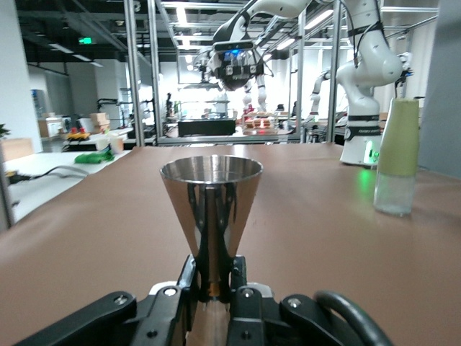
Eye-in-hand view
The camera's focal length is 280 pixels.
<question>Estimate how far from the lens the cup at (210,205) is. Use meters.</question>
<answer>0.114 m</answer>
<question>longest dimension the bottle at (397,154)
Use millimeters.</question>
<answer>231 mm</answer>
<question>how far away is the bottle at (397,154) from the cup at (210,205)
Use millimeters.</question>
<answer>549 mm</answer>
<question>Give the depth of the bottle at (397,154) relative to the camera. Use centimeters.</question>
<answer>54.7 cm</answer>
